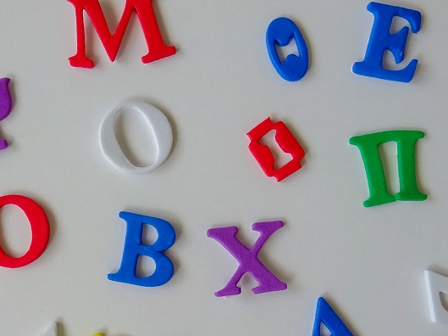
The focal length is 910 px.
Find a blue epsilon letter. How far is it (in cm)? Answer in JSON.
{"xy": [388, 43], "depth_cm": 39.6}
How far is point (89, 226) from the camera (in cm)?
39.7
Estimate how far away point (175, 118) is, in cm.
39.8
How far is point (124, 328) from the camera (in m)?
0.400
